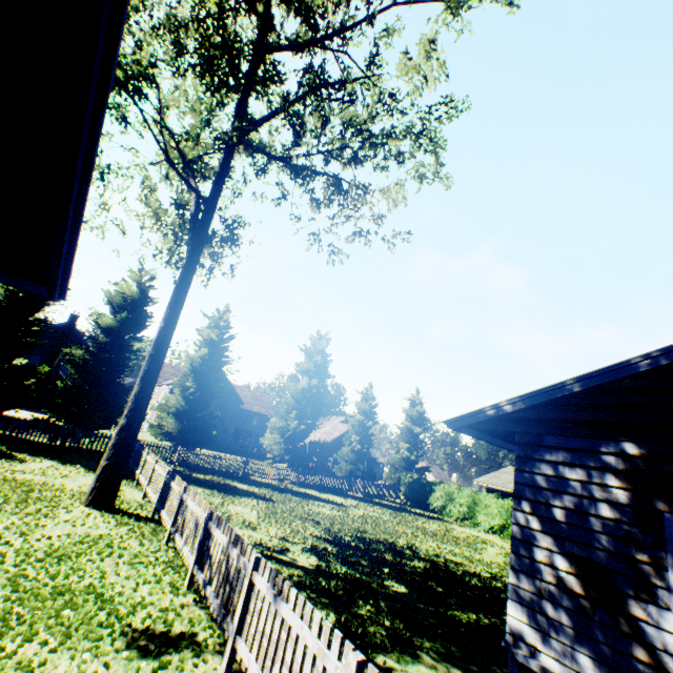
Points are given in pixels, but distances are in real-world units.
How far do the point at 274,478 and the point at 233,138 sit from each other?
2286cm

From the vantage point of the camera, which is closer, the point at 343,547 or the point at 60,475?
the point at 343,547

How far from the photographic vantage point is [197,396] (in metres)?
24.4

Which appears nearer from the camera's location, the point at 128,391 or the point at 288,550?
the point at 288,550

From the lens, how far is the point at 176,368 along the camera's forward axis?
196 feet

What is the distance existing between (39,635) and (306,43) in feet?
52.7

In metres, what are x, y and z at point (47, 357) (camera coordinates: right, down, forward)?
(-35.49, 2.52, 41.38)

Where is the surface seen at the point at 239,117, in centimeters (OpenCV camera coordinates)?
(-351, -791, 1213)

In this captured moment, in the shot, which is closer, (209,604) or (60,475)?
(209,604)

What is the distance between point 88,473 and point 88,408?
22.8ft

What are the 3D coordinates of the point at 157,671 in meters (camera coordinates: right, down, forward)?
(-2.34, 4.37, 4.39)

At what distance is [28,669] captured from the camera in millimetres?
3932

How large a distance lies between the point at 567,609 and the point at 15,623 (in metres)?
7.96

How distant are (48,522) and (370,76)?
17.8 metres

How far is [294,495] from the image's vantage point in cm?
2172

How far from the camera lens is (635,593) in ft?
15.1

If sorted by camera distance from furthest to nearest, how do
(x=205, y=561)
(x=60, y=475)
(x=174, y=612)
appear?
(x=60, y=475), (x=205, y=561), (x=174, y=612)

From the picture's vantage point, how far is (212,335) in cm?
2598

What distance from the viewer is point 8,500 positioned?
8.98 m

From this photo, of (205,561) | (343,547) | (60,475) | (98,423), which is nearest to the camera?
(205,561)

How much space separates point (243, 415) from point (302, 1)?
58.6 m

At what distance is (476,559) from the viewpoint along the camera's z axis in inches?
593

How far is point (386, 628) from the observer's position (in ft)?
22.9
